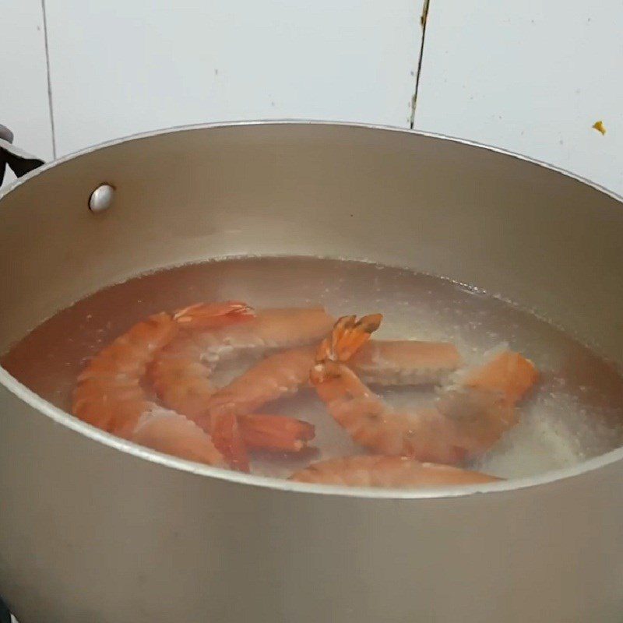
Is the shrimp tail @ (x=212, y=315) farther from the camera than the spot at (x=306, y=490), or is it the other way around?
The shrimp tail @ (x=212, y=315)
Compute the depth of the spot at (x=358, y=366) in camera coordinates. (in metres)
~0.480 metres
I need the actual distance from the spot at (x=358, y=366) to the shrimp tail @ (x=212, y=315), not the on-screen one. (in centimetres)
~5.9 centimetres
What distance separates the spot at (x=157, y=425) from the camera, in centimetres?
~41.6 centimetres
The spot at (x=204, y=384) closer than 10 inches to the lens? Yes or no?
No
